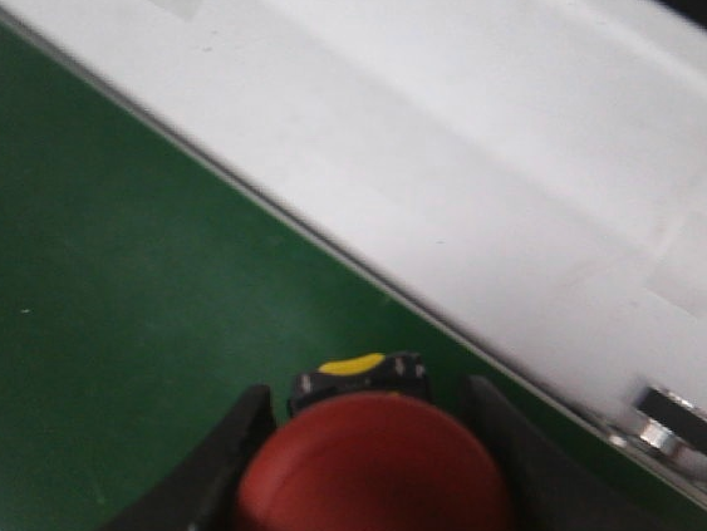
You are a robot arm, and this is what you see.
the spot at (94, 157) z-depth:
0.225 meters
nearer the camera, the spot at (653, 58) or the spot at (48, 522):
the spot at (48, 522)
the spot at (86, 197)-to-spot at (317, 227) depth gap:
0.060 meters
distance camera to the spot at (96, 313):
0.222 meters
the spot at (627, 388) distance from lens:
0.266 meters
the spot at (96, 313) distance from the spot at (48, 522):
0.075 meters
